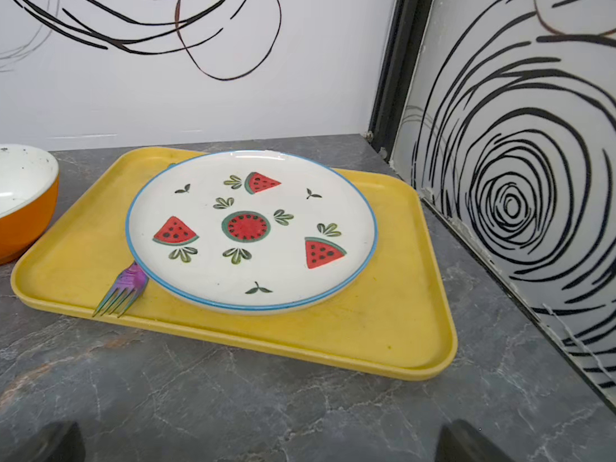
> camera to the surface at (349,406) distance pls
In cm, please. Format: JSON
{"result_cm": 22.2}
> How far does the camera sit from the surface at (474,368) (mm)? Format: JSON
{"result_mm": 254}
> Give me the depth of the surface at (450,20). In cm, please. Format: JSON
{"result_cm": 43.2}
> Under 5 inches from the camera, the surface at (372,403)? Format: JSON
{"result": false}
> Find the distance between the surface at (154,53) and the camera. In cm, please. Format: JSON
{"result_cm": 41.3}
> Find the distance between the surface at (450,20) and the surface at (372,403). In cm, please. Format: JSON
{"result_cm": 38.8}
